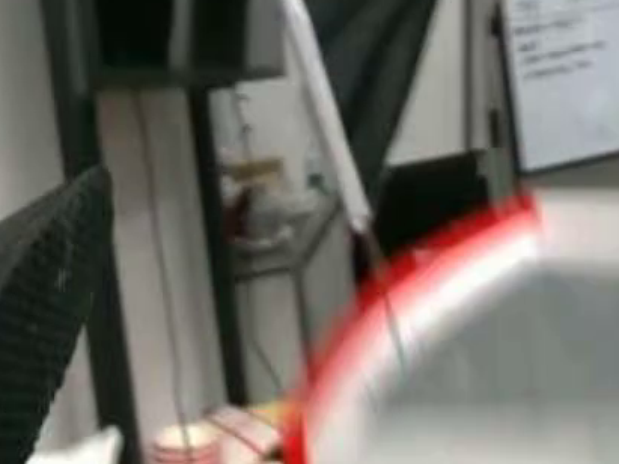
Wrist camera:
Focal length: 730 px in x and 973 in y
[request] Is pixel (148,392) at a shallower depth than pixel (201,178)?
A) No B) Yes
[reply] B)
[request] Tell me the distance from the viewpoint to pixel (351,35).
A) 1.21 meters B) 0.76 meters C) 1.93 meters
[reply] A)
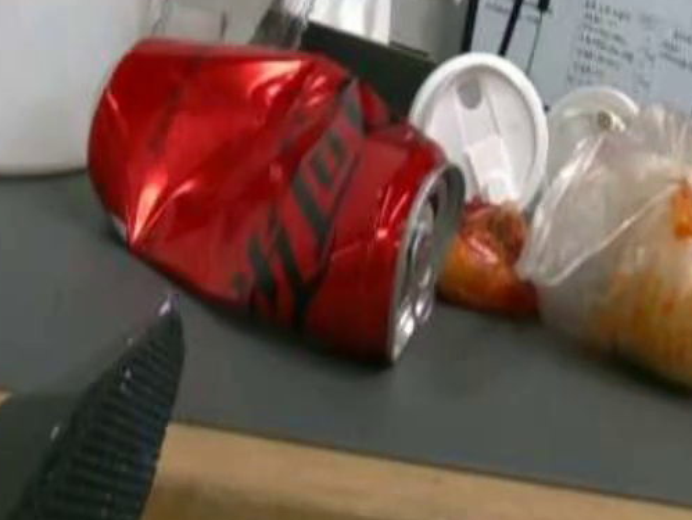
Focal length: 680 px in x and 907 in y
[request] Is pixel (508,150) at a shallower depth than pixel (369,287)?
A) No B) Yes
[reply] A)
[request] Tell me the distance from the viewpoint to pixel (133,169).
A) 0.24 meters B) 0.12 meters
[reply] A)
